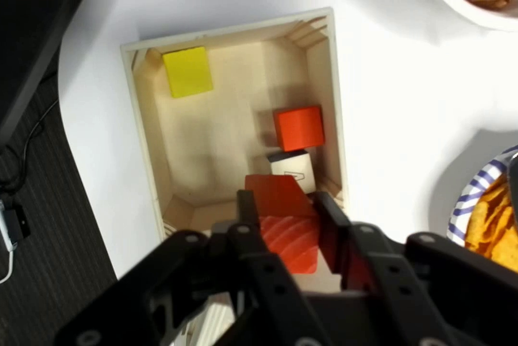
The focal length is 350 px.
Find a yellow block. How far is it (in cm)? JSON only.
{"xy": [188, 72], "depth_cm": 24.9}
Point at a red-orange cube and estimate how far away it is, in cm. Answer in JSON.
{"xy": [300, 129], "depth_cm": 25.6}
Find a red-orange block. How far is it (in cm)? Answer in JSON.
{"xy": [288, 230], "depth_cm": 15.3}
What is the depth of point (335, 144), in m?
0.23
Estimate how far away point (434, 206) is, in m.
0.30
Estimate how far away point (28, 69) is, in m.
0.19
